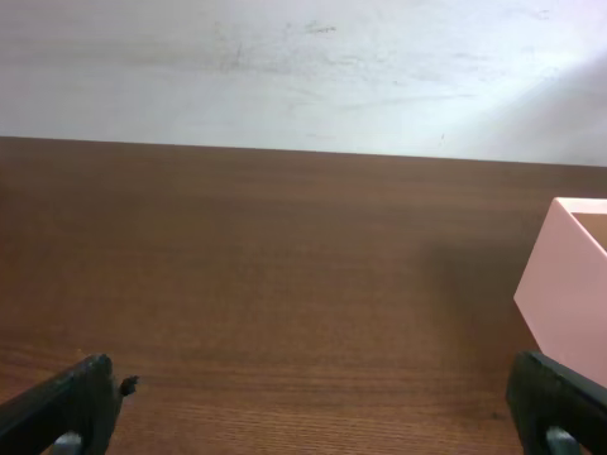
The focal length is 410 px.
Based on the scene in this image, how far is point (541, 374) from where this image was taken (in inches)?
3.18

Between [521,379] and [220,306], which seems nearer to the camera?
[521,379]

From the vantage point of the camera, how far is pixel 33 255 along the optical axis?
403 mm

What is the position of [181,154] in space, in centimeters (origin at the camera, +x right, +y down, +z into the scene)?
(-17.7, -10.6, 60.4)

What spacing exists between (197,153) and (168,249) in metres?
0.238

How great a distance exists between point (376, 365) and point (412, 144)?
0.393 m

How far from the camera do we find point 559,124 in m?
0.559

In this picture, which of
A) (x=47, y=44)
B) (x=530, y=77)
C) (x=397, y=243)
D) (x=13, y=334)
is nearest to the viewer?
(x=13, y=334)

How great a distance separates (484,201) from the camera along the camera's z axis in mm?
494

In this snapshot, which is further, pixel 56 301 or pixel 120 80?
pixel 120 80

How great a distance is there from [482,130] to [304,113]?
0.842 feet

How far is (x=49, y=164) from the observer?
1.876 ft

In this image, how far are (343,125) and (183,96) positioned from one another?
0.233 meters

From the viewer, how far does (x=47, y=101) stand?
0.622 metres

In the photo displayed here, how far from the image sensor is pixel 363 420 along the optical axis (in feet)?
0.848

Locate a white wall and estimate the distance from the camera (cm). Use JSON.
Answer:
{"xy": [290, 63], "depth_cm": 55.8}

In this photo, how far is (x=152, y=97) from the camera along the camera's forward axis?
0.603 metres

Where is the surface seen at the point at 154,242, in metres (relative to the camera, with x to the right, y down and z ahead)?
(-0.150, 0.015, 0.422)
